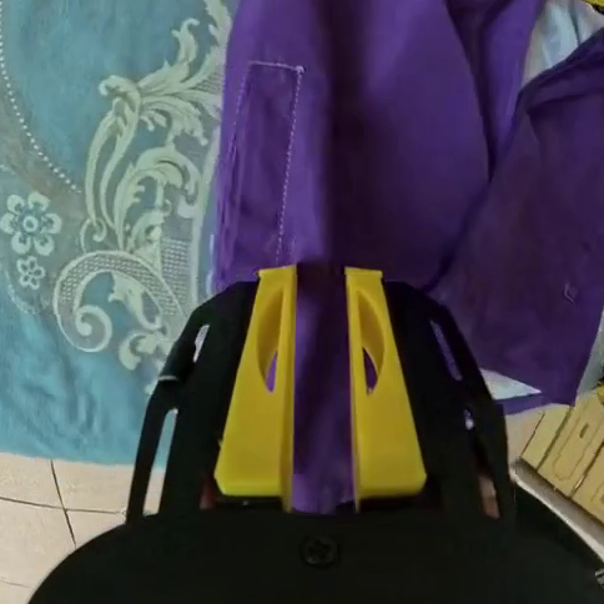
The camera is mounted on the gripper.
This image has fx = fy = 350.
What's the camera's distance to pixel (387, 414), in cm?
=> 7.5 cm
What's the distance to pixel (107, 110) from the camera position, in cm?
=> 16.0 cm
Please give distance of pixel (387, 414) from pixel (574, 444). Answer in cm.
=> 214.6 cm
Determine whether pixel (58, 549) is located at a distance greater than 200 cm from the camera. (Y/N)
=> N
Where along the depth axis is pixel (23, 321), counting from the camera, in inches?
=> 6.9 in
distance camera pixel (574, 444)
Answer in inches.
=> 57.4 in
